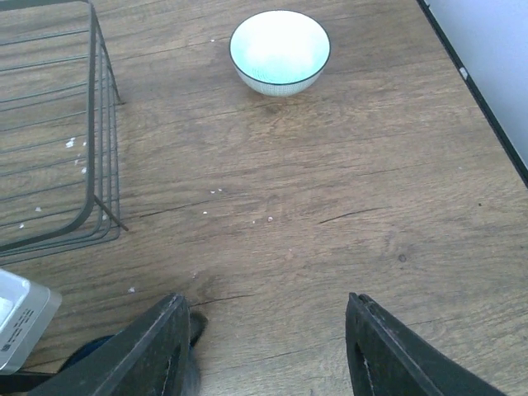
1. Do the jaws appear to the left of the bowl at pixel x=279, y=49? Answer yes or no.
yes
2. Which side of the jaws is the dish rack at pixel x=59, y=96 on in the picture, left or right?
left
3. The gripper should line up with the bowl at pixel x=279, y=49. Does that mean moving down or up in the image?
up
